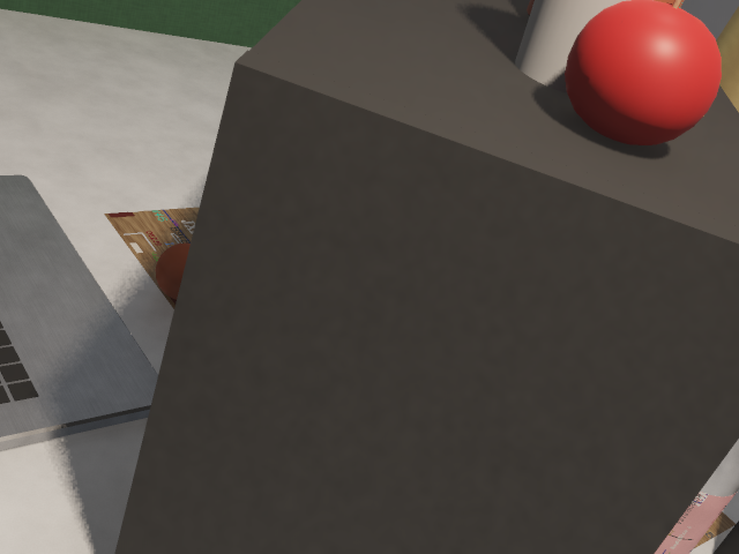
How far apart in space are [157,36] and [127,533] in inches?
37.10

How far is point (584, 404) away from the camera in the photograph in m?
0.39

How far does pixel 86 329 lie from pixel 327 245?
0.36 meters

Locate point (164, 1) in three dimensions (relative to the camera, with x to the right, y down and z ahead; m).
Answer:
(-0.295, -0.396, 1.243)

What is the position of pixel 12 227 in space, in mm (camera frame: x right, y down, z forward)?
(-306, -42, 737)

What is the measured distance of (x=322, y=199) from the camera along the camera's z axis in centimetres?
35.5

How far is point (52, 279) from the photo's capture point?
0.70m

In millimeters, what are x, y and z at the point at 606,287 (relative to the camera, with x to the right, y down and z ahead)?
(96, 4, 356)

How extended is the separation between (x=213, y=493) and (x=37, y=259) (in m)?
0.35

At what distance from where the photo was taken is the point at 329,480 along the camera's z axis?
16.89 inches

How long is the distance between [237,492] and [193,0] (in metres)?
0.98

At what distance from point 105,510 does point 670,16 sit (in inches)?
16.74

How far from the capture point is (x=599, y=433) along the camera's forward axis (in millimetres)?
391

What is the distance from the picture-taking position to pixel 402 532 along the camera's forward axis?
439 millimetres

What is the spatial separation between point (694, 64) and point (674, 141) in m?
0.07

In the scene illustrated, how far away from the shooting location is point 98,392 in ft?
1.99

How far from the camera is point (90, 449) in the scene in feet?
1.90

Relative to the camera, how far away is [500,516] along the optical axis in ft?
1.39
